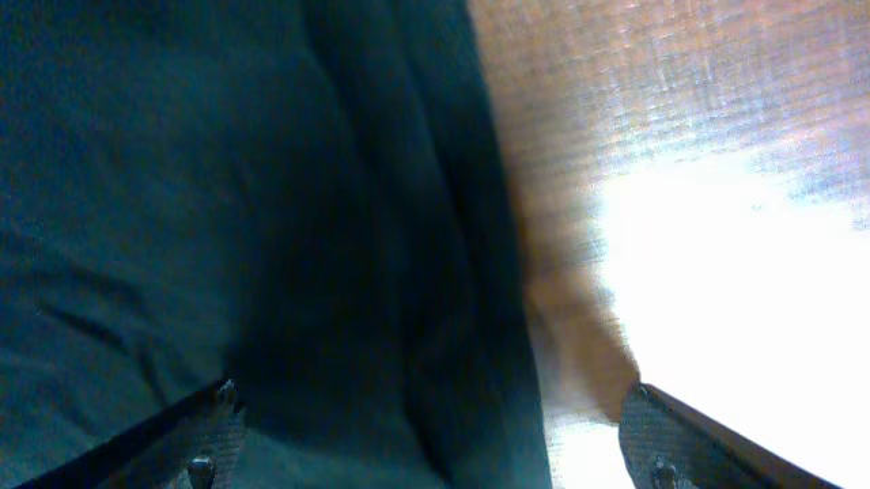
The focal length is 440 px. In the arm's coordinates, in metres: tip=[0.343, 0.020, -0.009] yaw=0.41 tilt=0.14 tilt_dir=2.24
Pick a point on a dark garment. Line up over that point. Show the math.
Dark garment: at (258, 226)
Spot straight below the gripper: (430, 402)
Gap right in the picture ≈ -0.035 m
Gap up in the picture ≈ 0.038 m
Picture right, in the arm's axes = (cos(yaw), sin(yaw)) = (cos(0.41), sin(0.41)) = (0.917, 0.399)
Picture up, in the arm's axes = (-sin(yaw), cos(yaw)) = (-0.399, 0.917)
Move = gap right * picture right + gap up * picture up = -0.035 * (0.917, 0.399) + 0.038 * (-0.399, 0.917) = (-0.047, 0.021) m
New position = tip + move = (0.343, 0.020) + (-0.047, 0.021) = (0.296, 0.041) m
Distance to move = sqrt((-0.047)^2 + 0.021^2) = 0.051 m
Lined up to begin with (within 0.02 m)? 0.051 >= 0.02, so no
